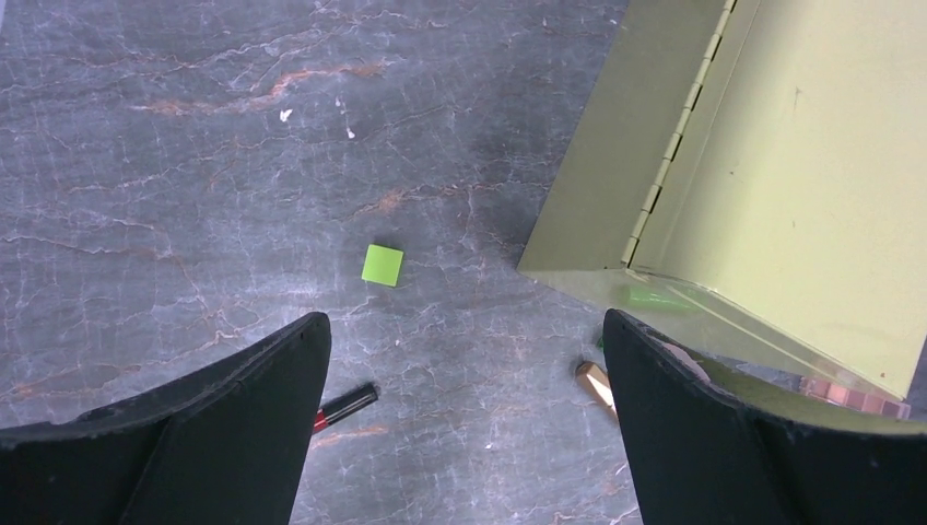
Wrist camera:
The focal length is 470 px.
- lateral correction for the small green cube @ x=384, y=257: Left
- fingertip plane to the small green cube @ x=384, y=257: 13.1 centimeters
